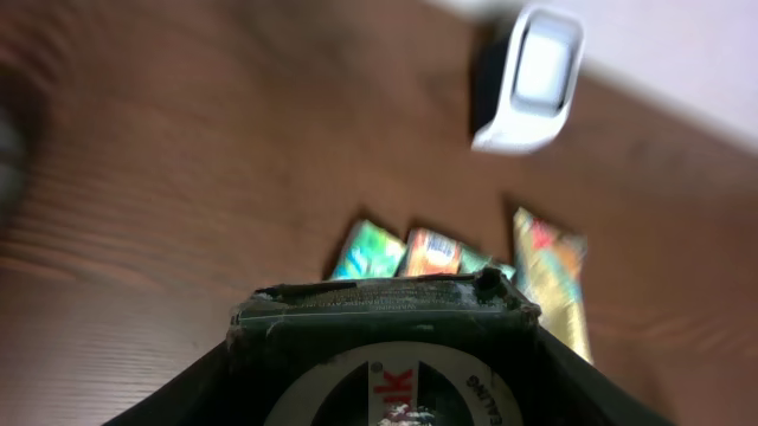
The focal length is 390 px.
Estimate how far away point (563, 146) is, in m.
0.487
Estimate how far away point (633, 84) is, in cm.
50.9
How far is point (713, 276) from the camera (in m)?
0.604
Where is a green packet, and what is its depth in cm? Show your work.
Location: (372, 255)
Edges: (345, 248), (395, 270)
Apparent span = sqrt((395 - 345)^2 + (270 - 248)^2) = 55 px
True span: about 5.0 cm
Depth = focal length * true span / apparent span = 390 * 5.0 / 55 = 35.5 cm
